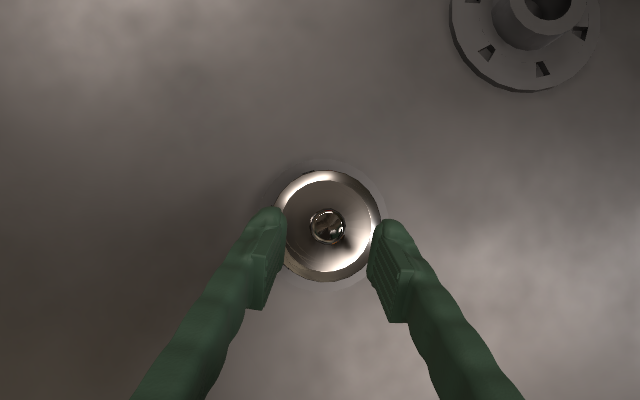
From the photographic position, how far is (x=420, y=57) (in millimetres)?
261

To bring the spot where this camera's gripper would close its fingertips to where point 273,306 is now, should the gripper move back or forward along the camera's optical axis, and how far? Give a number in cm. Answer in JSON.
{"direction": "forward", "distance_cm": 7.1}

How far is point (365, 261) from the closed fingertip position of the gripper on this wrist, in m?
0.05

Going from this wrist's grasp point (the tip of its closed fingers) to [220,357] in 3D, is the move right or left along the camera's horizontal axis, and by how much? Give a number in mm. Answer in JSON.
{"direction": "left", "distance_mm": 33}

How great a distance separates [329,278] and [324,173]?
63 millimetres

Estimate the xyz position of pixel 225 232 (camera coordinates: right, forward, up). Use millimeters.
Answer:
(-64, 247, -22)

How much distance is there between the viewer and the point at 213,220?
9.74 inches

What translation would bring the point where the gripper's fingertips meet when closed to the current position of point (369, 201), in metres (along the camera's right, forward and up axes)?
(0.026, 0.044, 0.021)

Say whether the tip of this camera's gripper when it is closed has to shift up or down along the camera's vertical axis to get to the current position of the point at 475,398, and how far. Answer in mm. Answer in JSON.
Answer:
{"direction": "down", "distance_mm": 28}

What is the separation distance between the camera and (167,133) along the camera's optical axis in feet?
0.82

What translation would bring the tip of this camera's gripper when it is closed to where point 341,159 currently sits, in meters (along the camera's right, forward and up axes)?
(0.011, 0.079, 0.050)

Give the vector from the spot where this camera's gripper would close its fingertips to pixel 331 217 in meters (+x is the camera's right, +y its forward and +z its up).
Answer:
(0.003, 0.022, 0.012)

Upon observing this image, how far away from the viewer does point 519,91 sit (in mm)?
261

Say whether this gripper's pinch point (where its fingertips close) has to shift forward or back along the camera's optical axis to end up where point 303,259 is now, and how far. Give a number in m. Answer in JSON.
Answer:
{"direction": "forward", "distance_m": 0.039}

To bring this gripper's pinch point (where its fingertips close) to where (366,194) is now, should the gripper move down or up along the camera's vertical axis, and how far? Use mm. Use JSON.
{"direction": "up", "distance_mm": 25}

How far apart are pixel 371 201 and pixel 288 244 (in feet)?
0.18

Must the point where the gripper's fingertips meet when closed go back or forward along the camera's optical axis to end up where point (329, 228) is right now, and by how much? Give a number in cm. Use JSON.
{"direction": "forward", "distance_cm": 2.1}

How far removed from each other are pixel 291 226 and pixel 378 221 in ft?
0.17

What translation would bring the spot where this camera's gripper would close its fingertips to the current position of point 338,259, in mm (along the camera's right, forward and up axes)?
(7, 40, -13)

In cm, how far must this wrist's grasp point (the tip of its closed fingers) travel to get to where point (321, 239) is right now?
2.1
